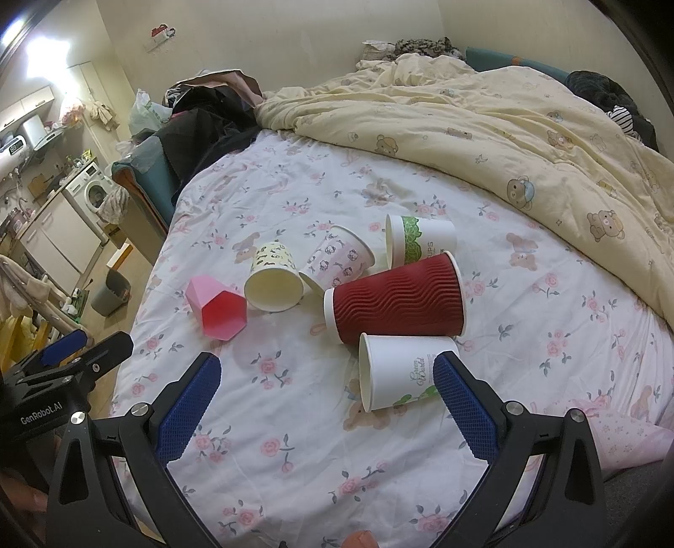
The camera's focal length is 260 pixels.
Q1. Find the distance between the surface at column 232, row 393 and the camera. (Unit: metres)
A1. 0.262 metres.

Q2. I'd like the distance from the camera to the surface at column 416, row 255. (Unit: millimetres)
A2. Close to 282 millimetres.

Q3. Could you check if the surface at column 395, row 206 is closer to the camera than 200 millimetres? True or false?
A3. False

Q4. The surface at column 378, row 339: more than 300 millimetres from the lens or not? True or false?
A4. False

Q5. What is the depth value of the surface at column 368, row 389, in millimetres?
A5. Its depth is about 209 millimetres.

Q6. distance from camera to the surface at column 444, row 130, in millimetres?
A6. Somewhere near 402 millimetres.

